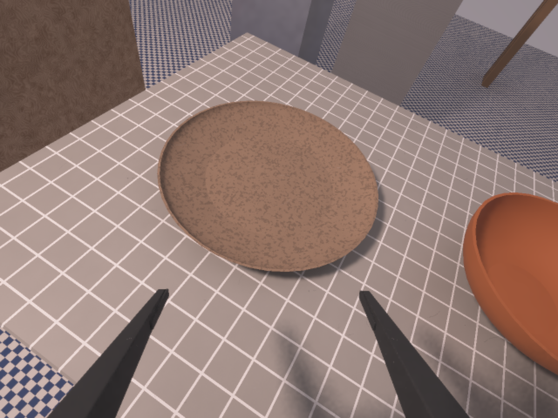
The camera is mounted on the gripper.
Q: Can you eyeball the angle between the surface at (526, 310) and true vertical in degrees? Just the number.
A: 90
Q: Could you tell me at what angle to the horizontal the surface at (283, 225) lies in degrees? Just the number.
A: 0
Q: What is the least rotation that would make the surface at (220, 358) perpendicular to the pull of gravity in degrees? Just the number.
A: 0
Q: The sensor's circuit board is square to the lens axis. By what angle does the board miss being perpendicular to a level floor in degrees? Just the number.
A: 53
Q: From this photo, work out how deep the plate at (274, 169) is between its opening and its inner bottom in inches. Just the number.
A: 0.7
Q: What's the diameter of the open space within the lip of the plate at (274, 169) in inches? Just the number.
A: 9.2
